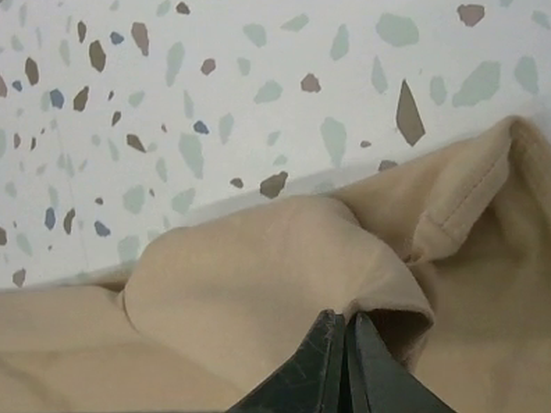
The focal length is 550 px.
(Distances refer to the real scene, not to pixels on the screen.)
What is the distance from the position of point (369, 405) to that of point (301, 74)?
0.20 meters

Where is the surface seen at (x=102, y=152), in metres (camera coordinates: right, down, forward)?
(-0.105, -0.032, 0.358)

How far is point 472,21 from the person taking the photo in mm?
211

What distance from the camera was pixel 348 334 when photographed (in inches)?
4.79

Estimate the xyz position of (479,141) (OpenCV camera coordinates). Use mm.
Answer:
(77, -25, 202)

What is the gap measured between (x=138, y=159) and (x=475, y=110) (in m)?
0.20

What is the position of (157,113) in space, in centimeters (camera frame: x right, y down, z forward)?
(-6.5, -5.2, 32.5)

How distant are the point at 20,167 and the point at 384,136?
0.29m

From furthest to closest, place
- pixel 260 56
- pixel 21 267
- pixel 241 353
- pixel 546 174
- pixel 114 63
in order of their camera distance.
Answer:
pixel 21 267 > pixel 114 63 > pixel 260 56 > pixel 241 353 > pixel 546 174

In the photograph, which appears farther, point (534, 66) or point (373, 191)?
point (373, 191)

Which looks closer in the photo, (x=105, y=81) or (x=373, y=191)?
(x=373, y=191)

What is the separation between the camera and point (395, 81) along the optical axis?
23.2 centimetres

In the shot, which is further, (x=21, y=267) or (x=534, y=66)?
(x=21, y=267)

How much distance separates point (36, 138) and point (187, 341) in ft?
0.66

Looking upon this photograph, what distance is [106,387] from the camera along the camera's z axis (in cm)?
36.9

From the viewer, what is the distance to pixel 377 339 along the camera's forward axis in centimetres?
11.5

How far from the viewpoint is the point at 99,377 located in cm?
37.3

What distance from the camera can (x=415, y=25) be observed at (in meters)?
0.23

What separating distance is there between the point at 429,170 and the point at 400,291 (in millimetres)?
83

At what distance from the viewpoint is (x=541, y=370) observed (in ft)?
0.65

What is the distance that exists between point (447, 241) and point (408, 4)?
100 mm

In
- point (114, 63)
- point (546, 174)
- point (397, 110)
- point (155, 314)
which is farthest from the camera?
point (114, 63)

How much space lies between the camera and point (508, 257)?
20.4 cm
